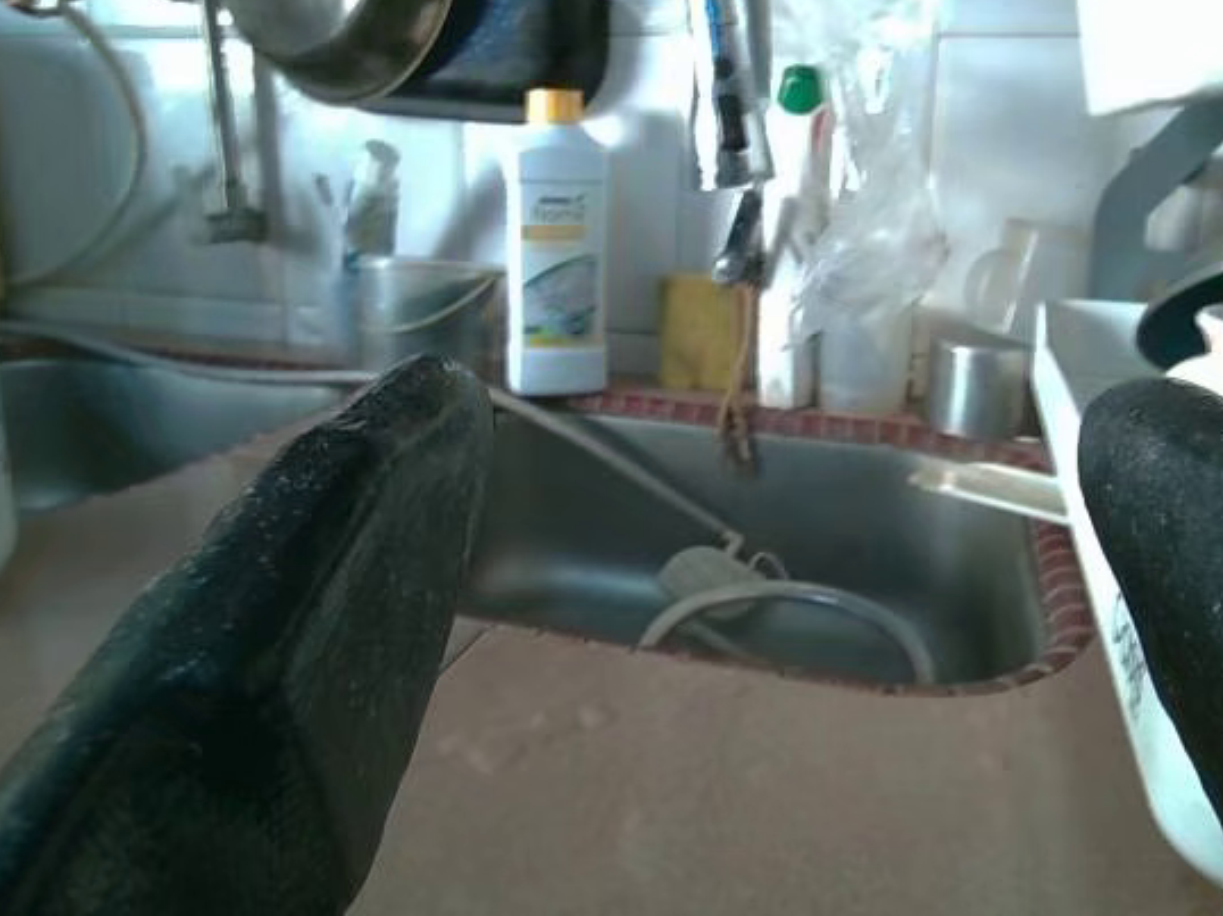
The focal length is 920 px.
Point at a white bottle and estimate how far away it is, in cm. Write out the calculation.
Pixel: (558, 171)
Edges: (556, 92), (556, 394)
Size in pixels = 394 - 92 = 302 px
Actual size: about 22.3 cm
Depth = focal length * actual size / size in pixels = 920 * 22.3 / 302 = 67.9 cm
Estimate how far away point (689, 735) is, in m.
0.299
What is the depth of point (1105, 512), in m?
0.096
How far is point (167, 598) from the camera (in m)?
0.059
